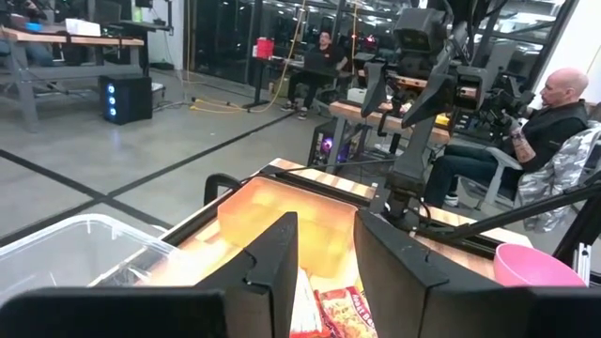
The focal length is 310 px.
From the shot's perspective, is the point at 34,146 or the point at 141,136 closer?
the point at 34,146

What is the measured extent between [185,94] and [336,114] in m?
3.744

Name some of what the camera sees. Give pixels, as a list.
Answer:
- table [458, 256]

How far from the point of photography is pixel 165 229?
194.6 centimetres

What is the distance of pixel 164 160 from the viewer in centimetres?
284.5

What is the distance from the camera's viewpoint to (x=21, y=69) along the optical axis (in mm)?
2723

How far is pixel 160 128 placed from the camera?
355.1 cm

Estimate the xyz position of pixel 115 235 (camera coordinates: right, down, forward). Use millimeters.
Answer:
(-228, 77, 367)

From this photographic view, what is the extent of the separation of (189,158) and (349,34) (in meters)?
3.104

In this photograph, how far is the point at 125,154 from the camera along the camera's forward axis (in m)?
2.806

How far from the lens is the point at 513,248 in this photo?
2.075 ft

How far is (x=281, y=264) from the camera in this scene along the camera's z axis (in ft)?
0.221

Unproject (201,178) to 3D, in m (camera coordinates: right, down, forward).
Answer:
(-0.871, 0.059, 2.622)

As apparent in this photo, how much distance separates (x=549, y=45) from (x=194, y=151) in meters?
4.082

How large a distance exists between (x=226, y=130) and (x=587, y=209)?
362.2cm

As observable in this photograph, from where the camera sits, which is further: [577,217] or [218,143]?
[218,143]

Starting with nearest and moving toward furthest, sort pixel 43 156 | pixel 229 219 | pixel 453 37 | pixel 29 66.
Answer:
pixel 453 37 < pixel 229 219 < pixel 43 156 < pixel 29 66

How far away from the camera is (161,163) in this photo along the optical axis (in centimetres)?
275.5
